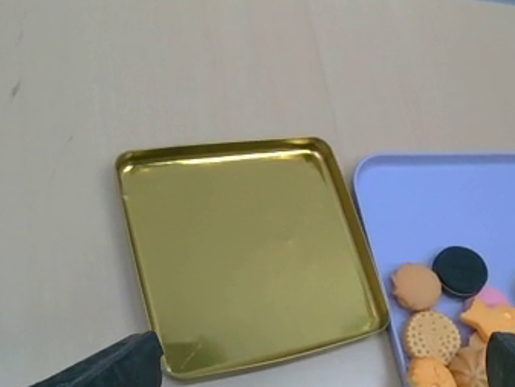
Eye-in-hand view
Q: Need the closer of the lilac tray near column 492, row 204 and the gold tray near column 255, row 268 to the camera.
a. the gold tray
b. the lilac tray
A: a. the gold tray
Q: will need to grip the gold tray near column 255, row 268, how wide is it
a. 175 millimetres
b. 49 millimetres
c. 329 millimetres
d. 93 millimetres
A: a. 175 millimetres
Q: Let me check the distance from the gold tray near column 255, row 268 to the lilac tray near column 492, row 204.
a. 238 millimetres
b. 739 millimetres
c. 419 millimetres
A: a. 238 millimetres
